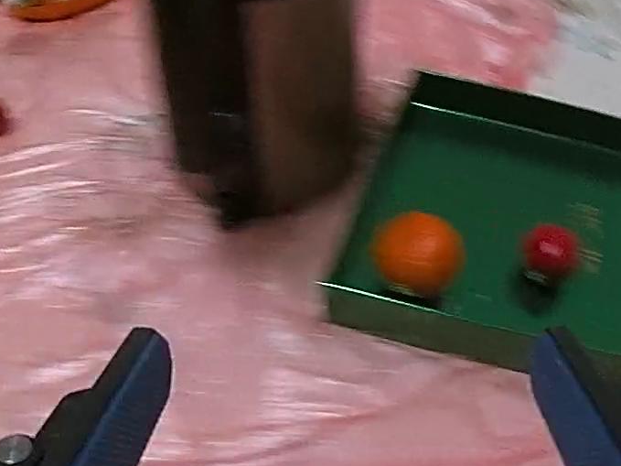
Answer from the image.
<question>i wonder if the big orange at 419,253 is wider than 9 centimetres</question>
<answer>No.</answer>
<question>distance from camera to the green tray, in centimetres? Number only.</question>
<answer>40.0</answer>
